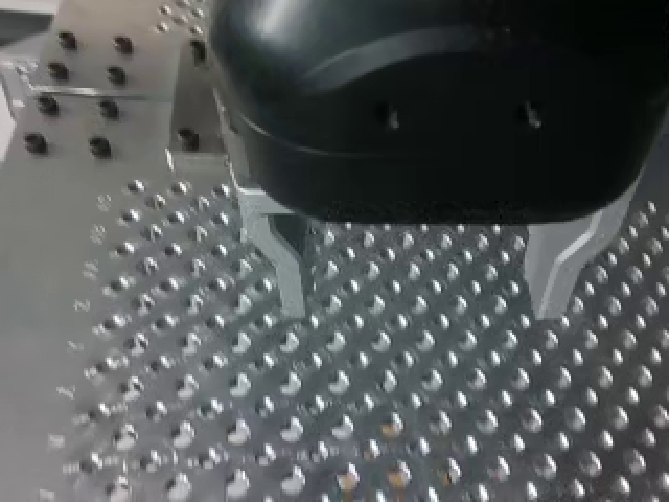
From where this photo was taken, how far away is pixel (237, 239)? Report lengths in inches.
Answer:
12.0 in.
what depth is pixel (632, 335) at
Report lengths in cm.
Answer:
29.5 cm.
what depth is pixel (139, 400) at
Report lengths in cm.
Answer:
24.6 cm.
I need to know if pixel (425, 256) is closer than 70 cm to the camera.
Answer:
Yes.
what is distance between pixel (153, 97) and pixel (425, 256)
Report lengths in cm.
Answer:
17.5 cm.
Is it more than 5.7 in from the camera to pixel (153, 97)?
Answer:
Yes.
